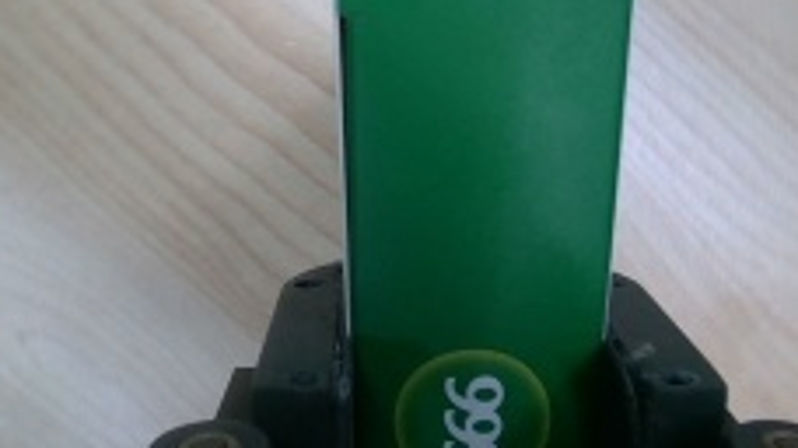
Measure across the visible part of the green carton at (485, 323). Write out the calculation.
Real span ≈ 2.8 cm
Edges: (351, 323), (603, 323)
Apparent span = 603 - 351 = 252 px
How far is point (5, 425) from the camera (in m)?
0.232
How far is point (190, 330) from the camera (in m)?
0.227
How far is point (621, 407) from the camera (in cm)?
8.2
